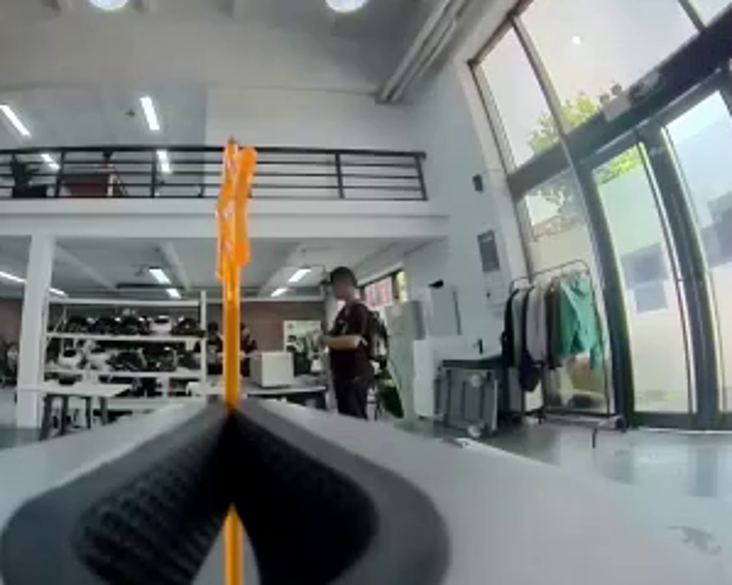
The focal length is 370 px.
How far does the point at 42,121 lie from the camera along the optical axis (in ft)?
16.974

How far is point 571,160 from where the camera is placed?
380.6 cm

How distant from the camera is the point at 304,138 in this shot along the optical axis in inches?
206.15

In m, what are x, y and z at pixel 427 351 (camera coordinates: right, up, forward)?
(0.835, -0.795, 5.345)

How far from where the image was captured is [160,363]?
4.002m

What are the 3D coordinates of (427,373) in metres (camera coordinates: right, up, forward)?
(0.839, -1.087, 5.315)

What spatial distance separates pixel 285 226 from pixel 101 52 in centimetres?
433.3

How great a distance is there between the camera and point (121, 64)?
4217mm

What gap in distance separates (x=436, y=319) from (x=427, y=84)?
3.603 metres

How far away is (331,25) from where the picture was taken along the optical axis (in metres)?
5.438

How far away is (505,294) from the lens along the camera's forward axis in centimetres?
455.5

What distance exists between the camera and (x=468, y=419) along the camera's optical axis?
172.99 inches

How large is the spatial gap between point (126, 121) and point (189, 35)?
8.465 ft

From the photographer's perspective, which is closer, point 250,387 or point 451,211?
point 250,387

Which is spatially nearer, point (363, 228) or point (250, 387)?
point (250, 387)

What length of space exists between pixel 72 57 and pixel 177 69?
1914 mm

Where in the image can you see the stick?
(231, 329)
